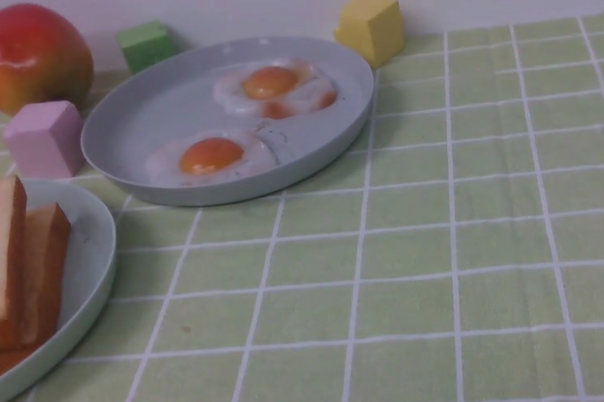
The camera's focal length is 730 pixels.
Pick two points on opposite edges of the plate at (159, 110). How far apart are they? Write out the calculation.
Real size ≈ 18.2 cm
Edges: (84, 154), (373, 91)
Size in the image = √((373 - 84)² + (154 - 91)²) = 296 px
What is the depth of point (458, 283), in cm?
34.5
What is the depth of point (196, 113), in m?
0.497
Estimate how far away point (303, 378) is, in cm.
31.5
